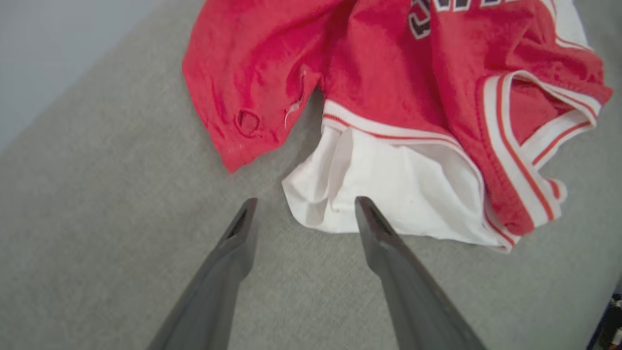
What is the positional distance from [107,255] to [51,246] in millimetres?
47

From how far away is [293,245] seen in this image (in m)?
0.177

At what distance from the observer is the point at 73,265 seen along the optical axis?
16.8 cm

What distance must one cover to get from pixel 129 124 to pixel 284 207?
145mm

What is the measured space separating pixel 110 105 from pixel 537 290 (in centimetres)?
39.0

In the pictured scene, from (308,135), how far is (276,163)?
0.110 feet

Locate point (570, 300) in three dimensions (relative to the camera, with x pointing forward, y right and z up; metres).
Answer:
(0.193, 0.229, -0.116)

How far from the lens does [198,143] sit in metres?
0.191

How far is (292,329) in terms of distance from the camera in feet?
0.541

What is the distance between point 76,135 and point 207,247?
146 mm

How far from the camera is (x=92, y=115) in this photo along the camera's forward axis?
194 mm

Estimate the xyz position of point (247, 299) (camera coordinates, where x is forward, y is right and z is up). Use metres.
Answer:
(0.168, -0.044, -0.093)

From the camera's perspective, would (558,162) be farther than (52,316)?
Yes

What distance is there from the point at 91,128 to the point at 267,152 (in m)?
0.149

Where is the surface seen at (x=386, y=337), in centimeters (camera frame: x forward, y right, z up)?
(16.7, 5.5, -12.1)

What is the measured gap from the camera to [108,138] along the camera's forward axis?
0.623 ft

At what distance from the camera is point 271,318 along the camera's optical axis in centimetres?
16.6

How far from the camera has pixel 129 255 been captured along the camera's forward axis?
0.559 feet

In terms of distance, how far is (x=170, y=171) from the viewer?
0.185 m
